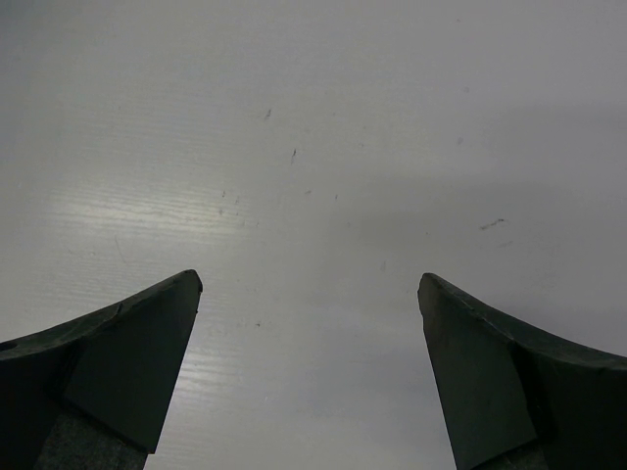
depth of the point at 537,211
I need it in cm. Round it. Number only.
27
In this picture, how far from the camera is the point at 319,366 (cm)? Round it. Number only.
26
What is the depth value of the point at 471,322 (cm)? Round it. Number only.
10
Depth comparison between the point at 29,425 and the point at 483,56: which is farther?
point at 483,56
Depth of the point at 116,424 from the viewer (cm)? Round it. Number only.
9
